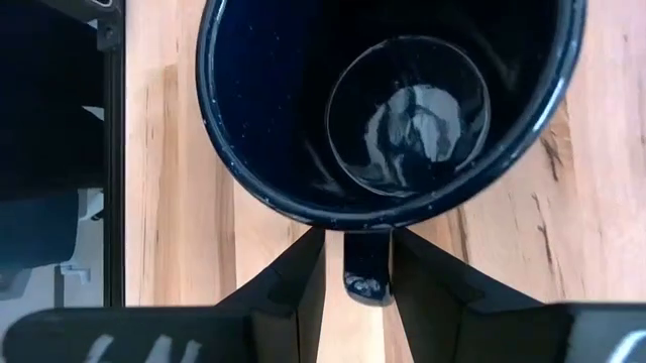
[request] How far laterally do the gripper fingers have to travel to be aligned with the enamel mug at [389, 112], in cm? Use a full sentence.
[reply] The left-right offset of the enamel mug at [389, 112] with respect to the end effector is 1.7 centimeters right.
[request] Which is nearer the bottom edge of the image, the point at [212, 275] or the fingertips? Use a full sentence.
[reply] The point at [212, 275] is closer to the bottom edge than the fingertips.
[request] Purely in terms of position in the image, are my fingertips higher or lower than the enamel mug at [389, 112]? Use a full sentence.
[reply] In the image, the fingertips appear lower than the enamel mug at [389, 112].
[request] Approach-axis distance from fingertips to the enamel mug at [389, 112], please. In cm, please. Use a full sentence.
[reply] The remaining forward travel before the fingers are even with the enamel mug at [389, 112] is 5.7 centimeters.
